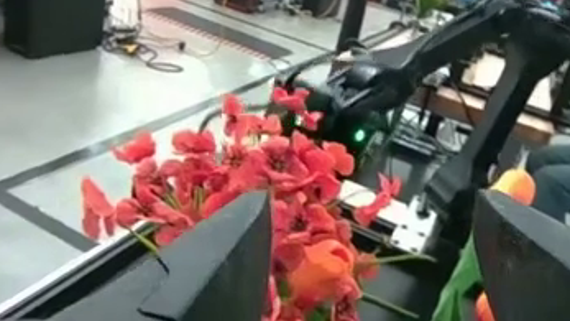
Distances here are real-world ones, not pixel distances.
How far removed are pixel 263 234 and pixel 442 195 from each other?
2.363 ft

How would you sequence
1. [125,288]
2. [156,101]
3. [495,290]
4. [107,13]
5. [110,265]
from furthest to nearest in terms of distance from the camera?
[107,13]
[156,101]
[110,265]
[495,290]
[125,288]

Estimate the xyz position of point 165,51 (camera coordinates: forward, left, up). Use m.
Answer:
(4.183, 0.923, 0.846)

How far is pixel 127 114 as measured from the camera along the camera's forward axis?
3102 mm

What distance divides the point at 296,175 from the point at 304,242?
38 millimetres

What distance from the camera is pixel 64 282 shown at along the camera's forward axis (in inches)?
25.23

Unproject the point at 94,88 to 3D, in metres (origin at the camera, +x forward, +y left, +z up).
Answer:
(3.332, 1.155, 0.446)

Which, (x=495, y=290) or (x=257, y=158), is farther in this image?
(x=257, y=158)

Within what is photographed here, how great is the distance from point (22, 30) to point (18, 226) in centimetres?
187.4

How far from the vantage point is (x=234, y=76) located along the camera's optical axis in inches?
158.11

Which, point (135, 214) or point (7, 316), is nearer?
point (135, 214)

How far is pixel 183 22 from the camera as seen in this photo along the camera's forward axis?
498.8cm

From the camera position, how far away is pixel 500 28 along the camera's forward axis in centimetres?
63.5

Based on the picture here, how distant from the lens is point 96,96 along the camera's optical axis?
321.8cm

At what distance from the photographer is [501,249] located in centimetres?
8.8

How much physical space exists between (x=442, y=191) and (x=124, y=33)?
3.744m

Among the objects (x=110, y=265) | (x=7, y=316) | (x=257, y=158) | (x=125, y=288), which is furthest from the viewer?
(x=110, y=265)

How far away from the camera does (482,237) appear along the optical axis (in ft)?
0.320

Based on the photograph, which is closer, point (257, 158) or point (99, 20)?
point (257, 158)

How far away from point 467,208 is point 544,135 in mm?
1036

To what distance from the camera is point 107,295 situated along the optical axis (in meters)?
0.067

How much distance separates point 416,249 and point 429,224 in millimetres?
81

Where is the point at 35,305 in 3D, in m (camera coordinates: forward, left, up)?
(0.603, 0.265, -0.154)
